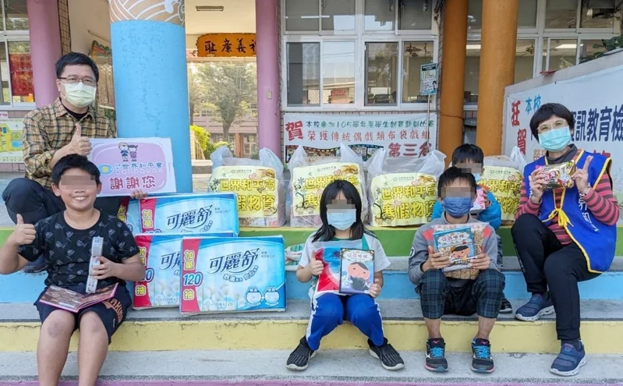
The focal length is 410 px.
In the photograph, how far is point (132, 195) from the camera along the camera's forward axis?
109 inches

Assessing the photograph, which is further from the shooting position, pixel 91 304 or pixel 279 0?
pixel 279 0

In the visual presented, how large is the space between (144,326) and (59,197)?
1.02 meters

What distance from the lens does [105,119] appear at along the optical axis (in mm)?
2922

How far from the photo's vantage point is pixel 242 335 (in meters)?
2.47

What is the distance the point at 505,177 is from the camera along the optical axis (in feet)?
10.5

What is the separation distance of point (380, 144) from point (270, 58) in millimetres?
2522

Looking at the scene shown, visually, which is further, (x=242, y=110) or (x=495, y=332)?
(x=242, y=110)

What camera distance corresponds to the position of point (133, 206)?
289cm

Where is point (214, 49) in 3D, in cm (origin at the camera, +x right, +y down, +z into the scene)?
(-271, -402, 1156)

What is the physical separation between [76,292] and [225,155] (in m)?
1.68

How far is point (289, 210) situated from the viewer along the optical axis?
151 inches

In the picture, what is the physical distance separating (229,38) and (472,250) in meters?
10.8

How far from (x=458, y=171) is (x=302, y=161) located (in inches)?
54.2

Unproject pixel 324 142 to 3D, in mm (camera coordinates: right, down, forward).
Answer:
(250, -956, 7777)

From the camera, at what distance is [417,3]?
25.1ft

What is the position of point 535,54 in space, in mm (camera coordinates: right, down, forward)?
(4295, -2664, 7914)

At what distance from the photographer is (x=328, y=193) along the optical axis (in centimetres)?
230

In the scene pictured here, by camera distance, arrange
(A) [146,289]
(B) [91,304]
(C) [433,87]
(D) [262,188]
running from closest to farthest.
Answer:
(B) [91,304] → (A) [146,289] → (D) [262,188] → (C) [433,87]

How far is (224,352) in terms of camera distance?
2459 millimetres

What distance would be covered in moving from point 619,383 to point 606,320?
40cm

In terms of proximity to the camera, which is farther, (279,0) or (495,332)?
(279,0)

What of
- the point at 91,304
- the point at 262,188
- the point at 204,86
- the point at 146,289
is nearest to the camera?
the point at 91,304
